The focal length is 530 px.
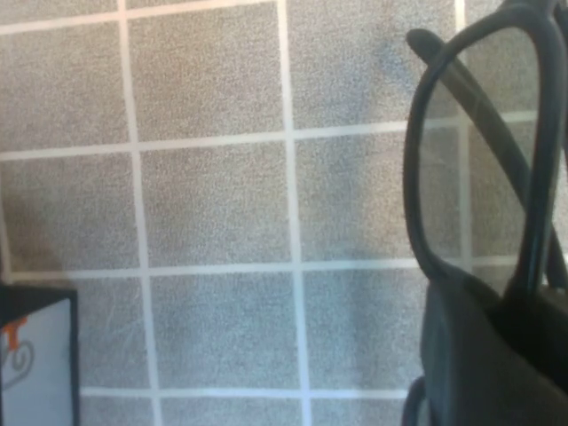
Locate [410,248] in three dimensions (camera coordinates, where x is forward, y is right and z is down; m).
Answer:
(0.158, 0.040, 0.009)

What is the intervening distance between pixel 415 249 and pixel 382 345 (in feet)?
0.103

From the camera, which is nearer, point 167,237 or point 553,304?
point 553,304

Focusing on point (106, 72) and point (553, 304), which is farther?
point (106, 72)

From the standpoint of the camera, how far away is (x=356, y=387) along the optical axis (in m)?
0.164

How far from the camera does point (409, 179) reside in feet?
0.509

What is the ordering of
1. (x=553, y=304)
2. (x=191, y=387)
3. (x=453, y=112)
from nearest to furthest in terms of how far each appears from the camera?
(x=553, y=304)
(x=453, y=112)
(x=191, y=387)

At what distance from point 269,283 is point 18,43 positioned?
0.368 ft

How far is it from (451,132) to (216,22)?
0.077m

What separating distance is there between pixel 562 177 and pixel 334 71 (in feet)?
0.231

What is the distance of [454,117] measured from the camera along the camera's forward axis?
15.2cm

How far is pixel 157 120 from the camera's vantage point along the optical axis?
0.168 metres

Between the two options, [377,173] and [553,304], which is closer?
[553,304]

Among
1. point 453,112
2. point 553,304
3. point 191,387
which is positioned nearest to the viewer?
point 553,304

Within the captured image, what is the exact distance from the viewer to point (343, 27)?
0.156 meters

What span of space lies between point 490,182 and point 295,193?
55 mm

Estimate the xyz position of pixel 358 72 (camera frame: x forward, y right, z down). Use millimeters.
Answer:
(156, 24, -43)

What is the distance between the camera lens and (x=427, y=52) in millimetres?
150

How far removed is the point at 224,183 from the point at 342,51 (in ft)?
0.172

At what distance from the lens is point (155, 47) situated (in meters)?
0.166

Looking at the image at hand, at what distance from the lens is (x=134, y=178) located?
171mm

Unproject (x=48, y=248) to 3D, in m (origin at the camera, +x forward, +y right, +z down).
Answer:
(0.178, -0.075, 0.010)

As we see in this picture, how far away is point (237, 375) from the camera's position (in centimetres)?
17.0
